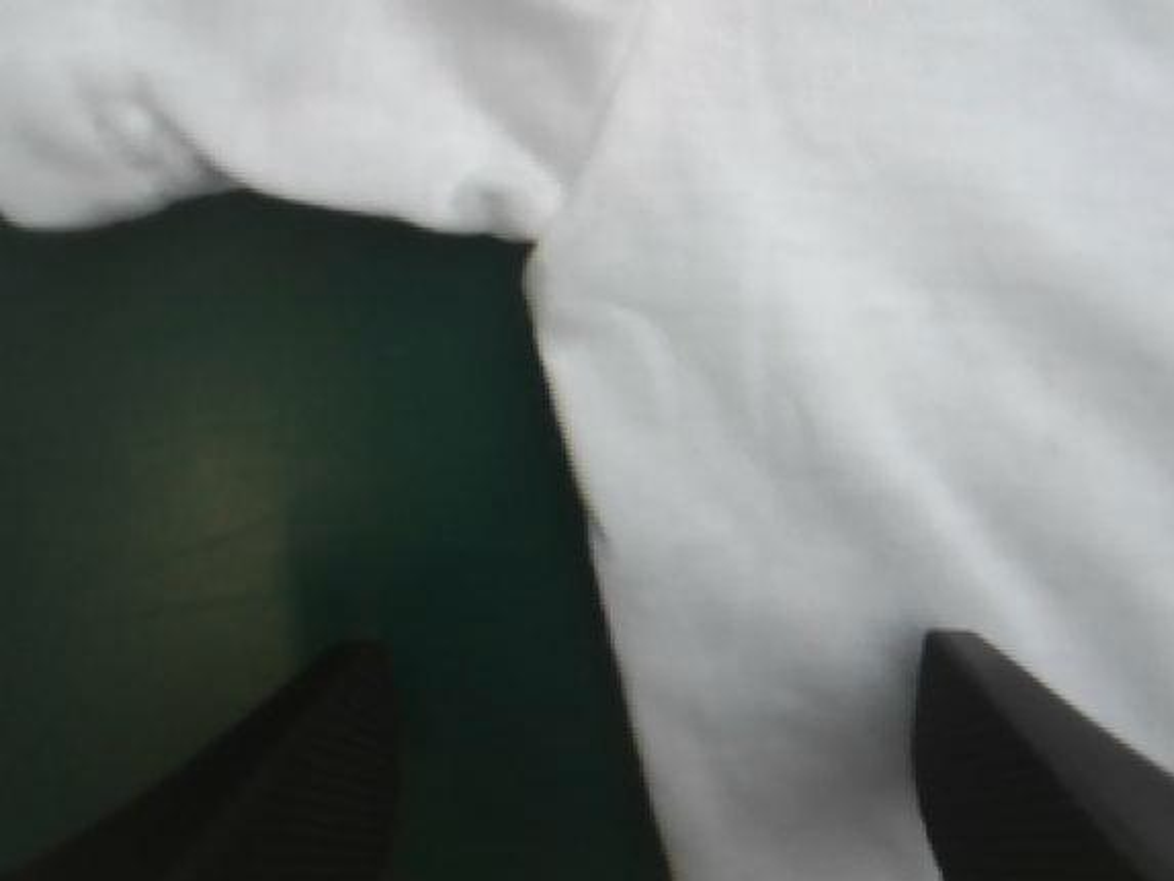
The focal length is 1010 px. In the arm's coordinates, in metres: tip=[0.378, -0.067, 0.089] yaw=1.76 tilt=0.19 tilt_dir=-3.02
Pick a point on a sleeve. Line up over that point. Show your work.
Sleeve: at (439, 113)
Going straight down, the gripper lands at: (659, 692)
Offset right in the picture: about -0.023 m
Offset up in the picture: about 0.070 m
Picture right, in the arm's axes = (cos(yaw), sin(yaw)) = (cos(1.76), sin(1.76)) = (-0.188, 0.982)
Picture up, in the arm's axes = (-sin(yaw), cos(yaw)) = (-0.982, -0.188)
Move = offset right * picture right + offset up * picture up = -0.023 * (-0.188, 0.982) + 0.070 * (-0.982, -0.188) = (-0.064, -0.036) m
Goal = tip + move = (0.378, -0.067) + (-0.064, -0.036) = (0.314, -0.103) m
Distance to move = sqrt((-0.064)^2 + (-0.036)^2) = 0.073 m
Already lined up (within 0.02 m)? 0.073 >= 0.02, so no
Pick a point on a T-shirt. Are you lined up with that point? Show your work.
T-shirt: at (923, 296)
Going straight down, the gripper lands at: (659, 692)
Offset right in the picture: about 0.031 m
Offset up in the picture: about 0.047 m
Picture right, in the arm's axes = (cos(yaw), sin(yaw)) = (cos(1.76), sin(1.76)) = (-0.188, 0.982)
Picture up, in the arm's axes = (-sin(yaw), cos(yaw)) = (-0.982, -0.188)
Move = offset right * picture right + offset up * picture up = 0.031 * (-0.188, 0.982) + 0.047 * (-0.982, -0.188) = (-0.052, 0.022) m
Goal = tip + move = (0.378, -0.067) + (-0.052, 0.022) = (0.326, -0.045) m
Distance to move = sqrt((-0.052)^2 + 0.022^2) = 0.056 m
Lined up (within 0.02 m)? 0.056 >= 0.02, so no
